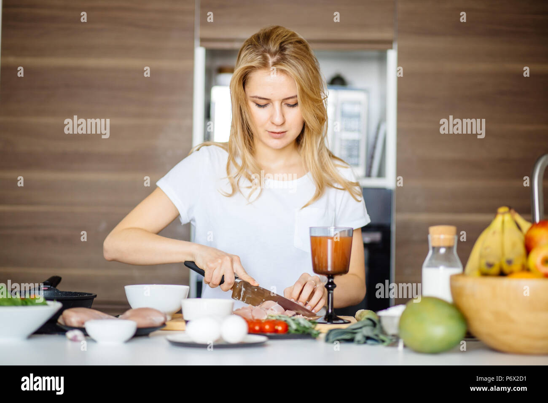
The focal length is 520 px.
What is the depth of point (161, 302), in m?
1.18
